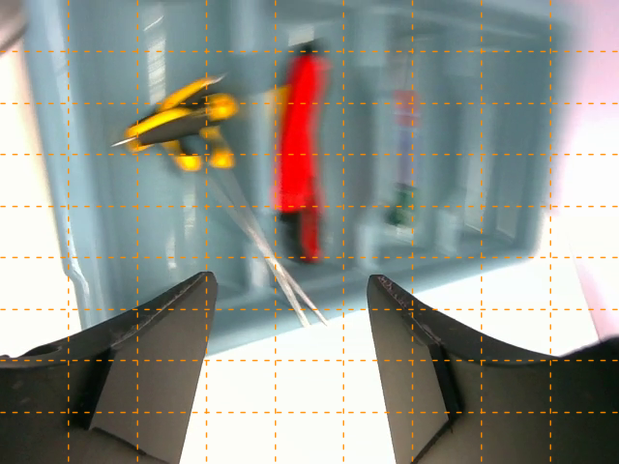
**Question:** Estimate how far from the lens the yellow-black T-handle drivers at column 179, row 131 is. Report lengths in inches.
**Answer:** 11.2 in

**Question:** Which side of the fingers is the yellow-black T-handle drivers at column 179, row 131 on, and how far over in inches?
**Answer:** left by 3.6 in

